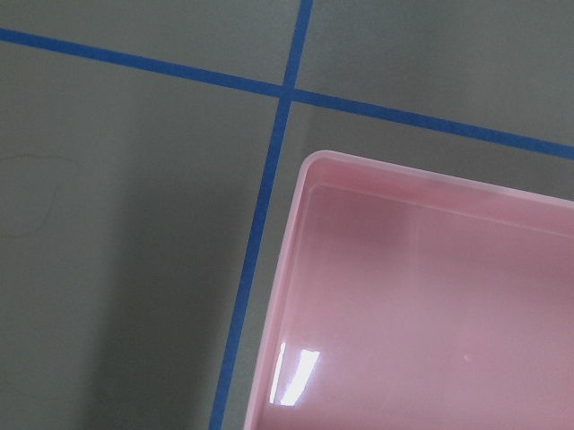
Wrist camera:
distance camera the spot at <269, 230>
About 33.4cm from the camera.
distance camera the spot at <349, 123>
About 33.3cm from the camera.
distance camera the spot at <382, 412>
About 32.8cm from the camera.
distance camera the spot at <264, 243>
About 33.4cm from the camera.
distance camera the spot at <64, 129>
About 33.6cm from the camera.
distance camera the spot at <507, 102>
About 33.2cm from the camera.
